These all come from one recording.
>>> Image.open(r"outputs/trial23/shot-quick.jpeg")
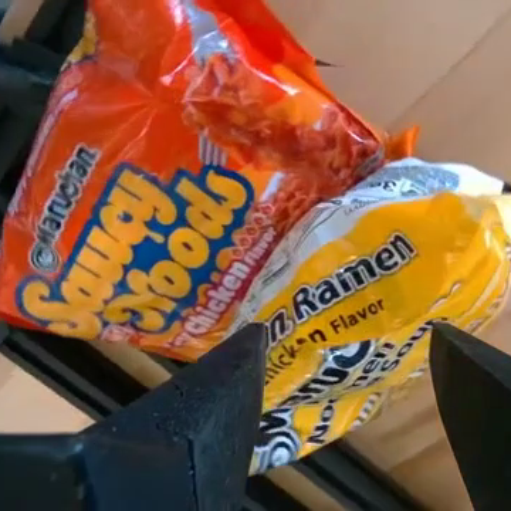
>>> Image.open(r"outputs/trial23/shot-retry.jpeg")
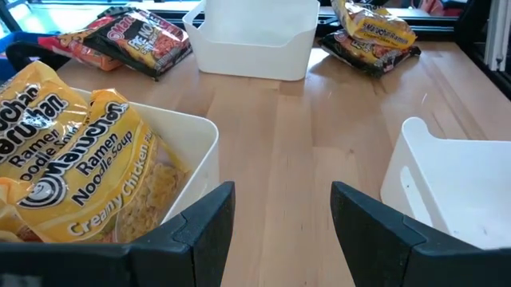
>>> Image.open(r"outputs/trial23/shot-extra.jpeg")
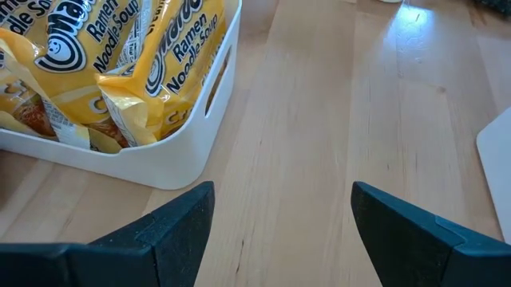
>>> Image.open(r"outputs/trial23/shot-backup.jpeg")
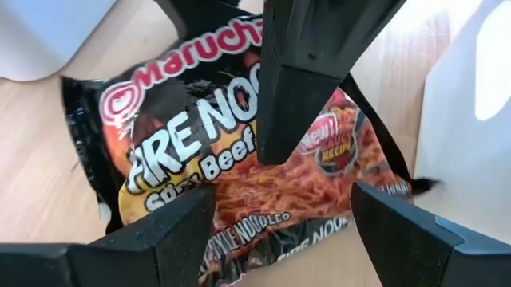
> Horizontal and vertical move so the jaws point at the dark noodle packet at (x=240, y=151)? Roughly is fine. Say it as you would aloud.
Two centimetres to the left and two centimetres up.
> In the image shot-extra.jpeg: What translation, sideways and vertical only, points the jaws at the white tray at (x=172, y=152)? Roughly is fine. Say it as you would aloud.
Six centimetres to the left and zero centimetres up.
